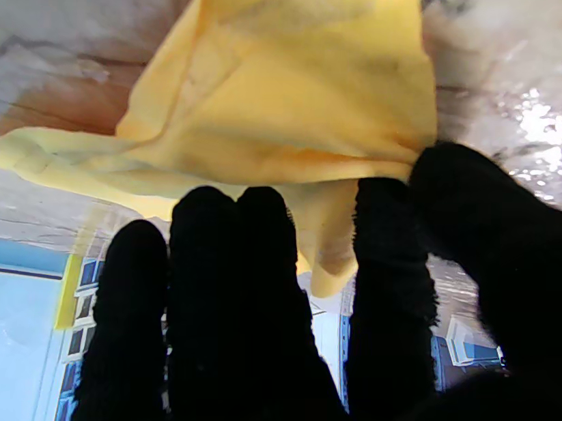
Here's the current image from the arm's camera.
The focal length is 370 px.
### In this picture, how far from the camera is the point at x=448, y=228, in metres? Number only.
0.071

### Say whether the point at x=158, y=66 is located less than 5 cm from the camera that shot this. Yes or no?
No.

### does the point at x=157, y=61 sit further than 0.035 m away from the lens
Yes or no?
Yes.

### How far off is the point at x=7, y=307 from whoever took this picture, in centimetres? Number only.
30.2

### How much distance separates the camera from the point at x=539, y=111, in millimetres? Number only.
81

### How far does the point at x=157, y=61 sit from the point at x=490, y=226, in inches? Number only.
2.9

